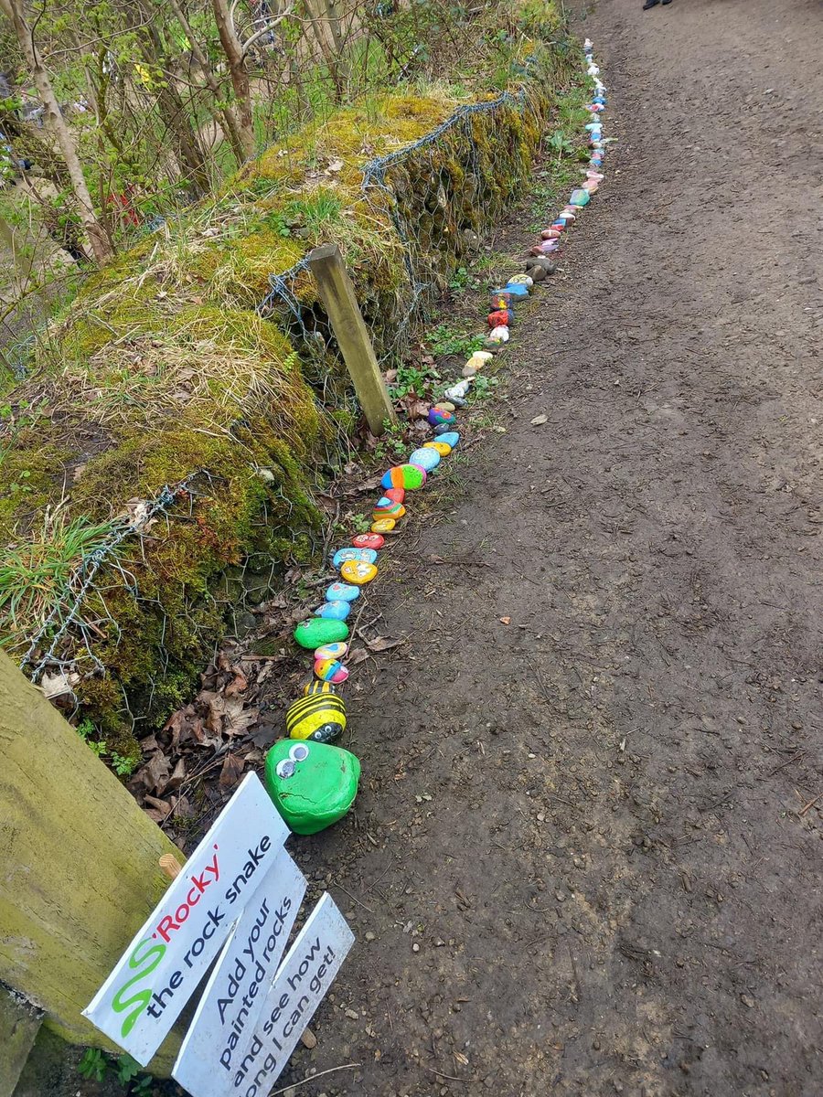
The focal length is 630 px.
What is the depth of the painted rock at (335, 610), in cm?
288.5
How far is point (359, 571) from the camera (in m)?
3.043
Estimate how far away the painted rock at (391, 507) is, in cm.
335.4
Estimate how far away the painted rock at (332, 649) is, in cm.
273.4
